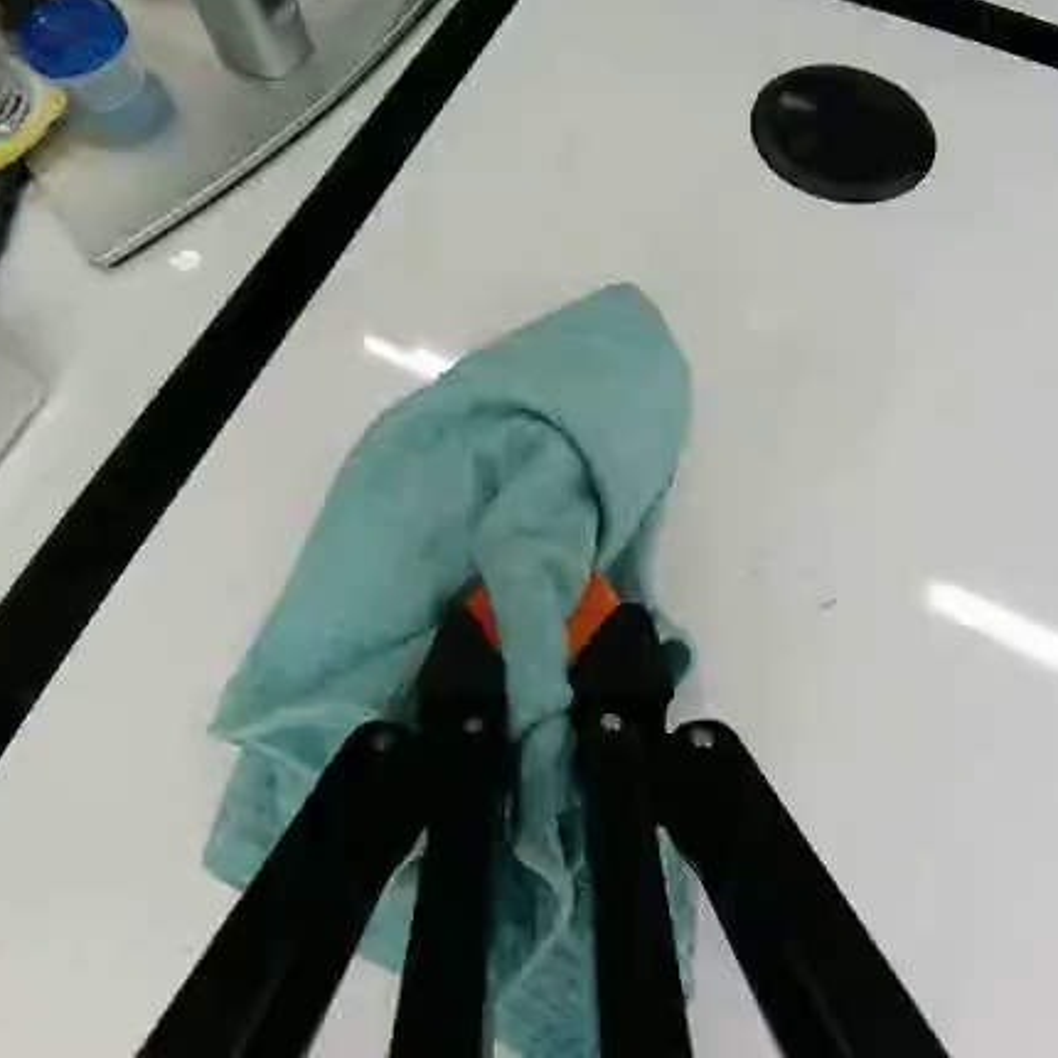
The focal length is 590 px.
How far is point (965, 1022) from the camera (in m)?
0.17
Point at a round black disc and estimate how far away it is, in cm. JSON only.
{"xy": [835, 129], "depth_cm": 28.4}
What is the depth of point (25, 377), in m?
0.29
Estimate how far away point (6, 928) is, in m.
0.18
